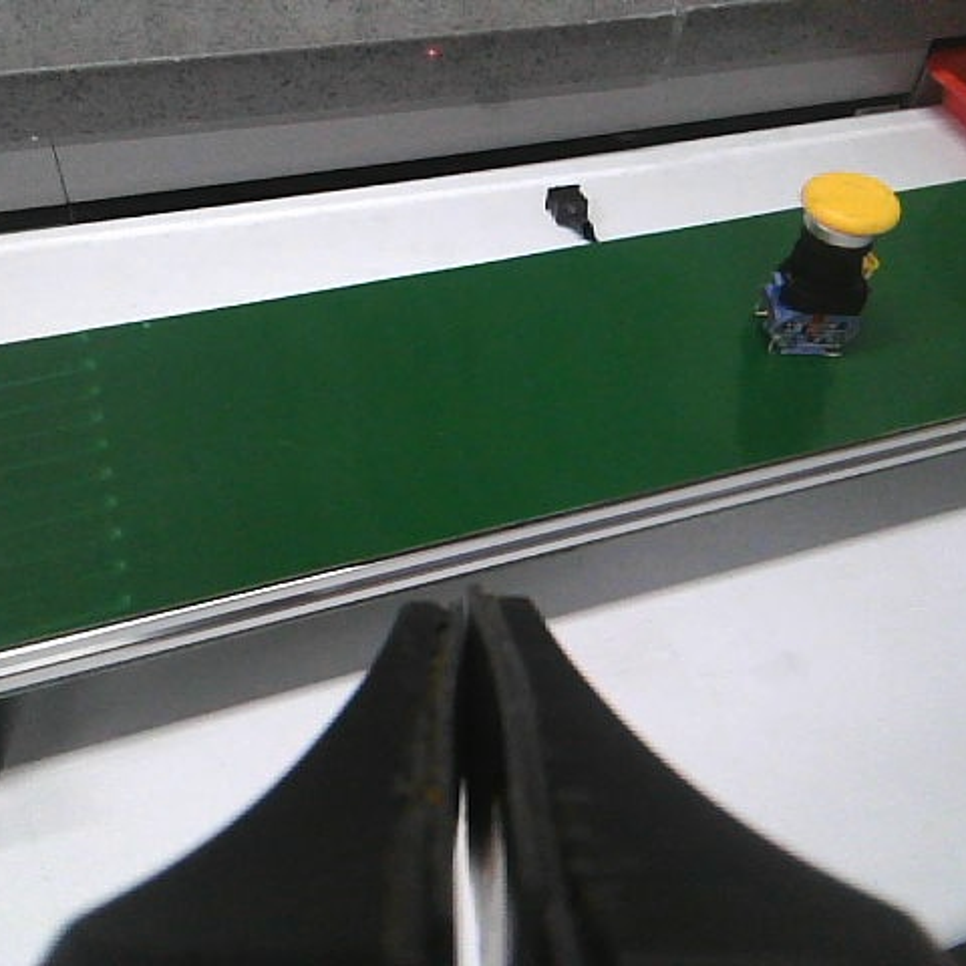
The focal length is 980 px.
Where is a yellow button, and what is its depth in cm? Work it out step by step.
Location: (850, 202)
Opposite edges: (803, 204), (898, 204)
Apparent size = 898 − 803 = 95 px
True size ≈ 3.6 cm
Depth = focal length × true size / apparent size = 980 × 3.6 / 95 = 37.1 cm
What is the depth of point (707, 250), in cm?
47.5
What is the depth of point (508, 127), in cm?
62.9
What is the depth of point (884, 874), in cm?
34.9
